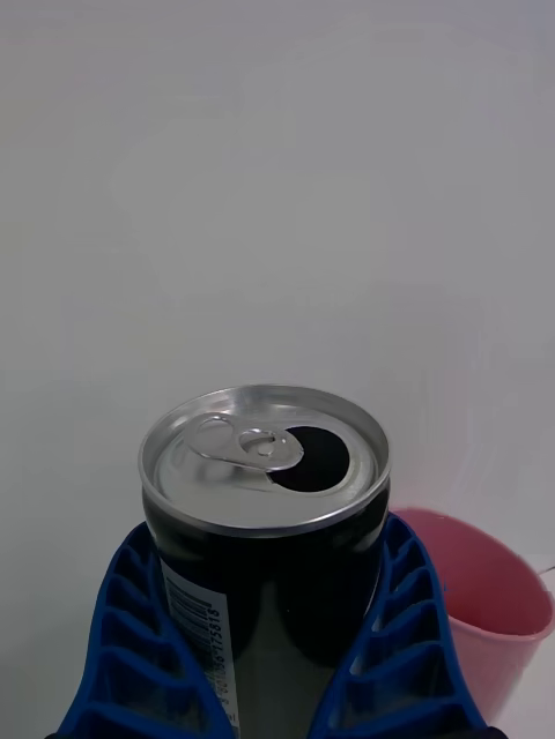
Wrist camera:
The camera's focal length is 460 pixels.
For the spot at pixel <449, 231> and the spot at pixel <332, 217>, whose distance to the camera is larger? The spot at pixel <449, 231> is further.
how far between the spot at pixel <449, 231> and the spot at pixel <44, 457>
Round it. ~0.33 m
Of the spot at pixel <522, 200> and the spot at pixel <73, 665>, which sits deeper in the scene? The spot at pixel <522, 200> is the more distant one.
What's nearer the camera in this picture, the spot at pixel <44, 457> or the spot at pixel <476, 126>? Pretty sure it's the spot at pixel <44, 457>.
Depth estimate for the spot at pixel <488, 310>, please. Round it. About 0.43 m.
